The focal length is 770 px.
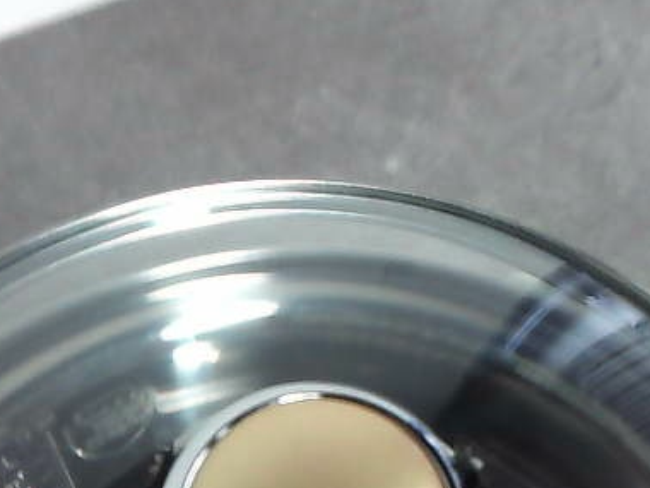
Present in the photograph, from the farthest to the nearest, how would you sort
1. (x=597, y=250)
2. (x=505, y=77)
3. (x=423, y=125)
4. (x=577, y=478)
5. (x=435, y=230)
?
(x=505, y=77) > (x=423, y=125) > (x=597, y=250) > (x=435, y=230) > (x=577, y=478)

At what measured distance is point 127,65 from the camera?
1.791 ft

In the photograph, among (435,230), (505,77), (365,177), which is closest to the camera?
(435,230)

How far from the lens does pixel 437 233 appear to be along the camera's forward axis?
0.185 metres

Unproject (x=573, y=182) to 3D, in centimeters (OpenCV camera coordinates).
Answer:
(14.7, -3.6, 46.6)

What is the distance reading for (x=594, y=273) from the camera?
0.181 meters

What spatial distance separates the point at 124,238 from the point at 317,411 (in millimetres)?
91

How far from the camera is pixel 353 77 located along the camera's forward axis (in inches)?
21.25

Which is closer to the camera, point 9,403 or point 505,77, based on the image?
point 9,403

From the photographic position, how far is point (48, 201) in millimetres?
448

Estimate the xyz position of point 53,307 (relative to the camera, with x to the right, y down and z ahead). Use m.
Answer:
(-0.061, 0.014, 0.173)

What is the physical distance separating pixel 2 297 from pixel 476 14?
50.0 cm

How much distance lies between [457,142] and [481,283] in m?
0.323

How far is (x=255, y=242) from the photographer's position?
0.184 meters

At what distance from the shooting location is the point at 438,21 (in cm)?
59.2

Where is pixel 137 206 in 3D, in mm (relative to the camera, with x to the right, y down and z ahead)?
(-44, -9, 184)

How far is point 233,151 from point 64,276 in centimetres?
31.4

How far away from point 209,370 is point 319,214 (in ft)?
0.148

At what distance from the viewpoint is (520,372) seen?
0.174 metres

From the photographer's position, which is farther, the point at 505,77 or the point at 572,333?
the point at 505,77

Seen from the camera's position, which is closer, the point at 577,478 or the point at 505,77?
the point at 577,478

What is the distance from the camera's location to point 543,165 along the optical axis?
18.80 inches

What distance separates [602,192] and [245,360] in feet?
1.118
